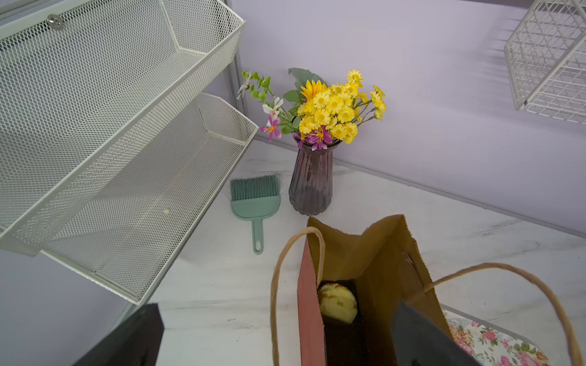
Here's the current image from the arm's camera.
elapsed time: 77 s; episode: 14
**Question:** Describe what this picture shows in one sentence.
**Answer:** An open paper bag with a pale yellow, rounded item inside stands on a white surface near a green dustpan-shaped tool, a dark ribbed vase of yellow and purple flowers, and white mesh shelves.

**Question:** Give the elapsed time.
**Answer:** 77 s

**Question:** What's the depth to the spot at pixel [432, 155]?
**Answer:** 21.7 in.

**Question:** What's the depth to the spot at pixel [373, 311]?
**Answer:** 13.3 in.

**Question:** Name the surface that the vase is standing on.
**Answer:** It stands on a white, marble-look surface with faint grey veins.

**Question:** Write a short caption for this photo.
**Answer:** Paper bag and flower vase beside mesh shelves

